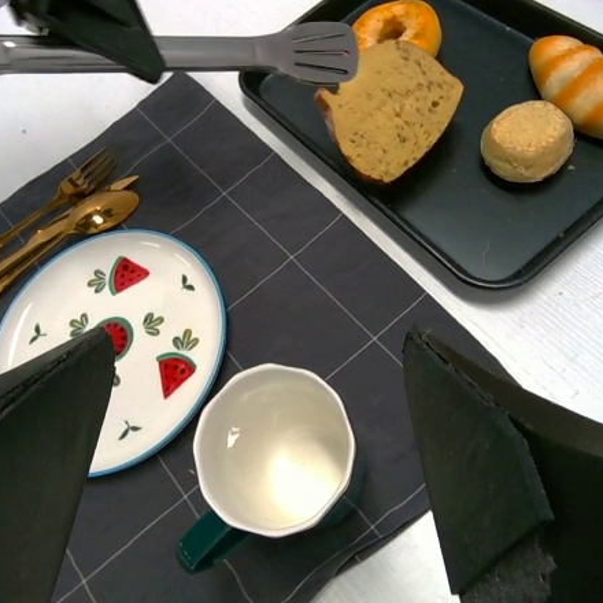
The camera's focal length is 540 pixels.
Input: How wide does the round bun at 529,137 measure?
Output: ~0.06 metres
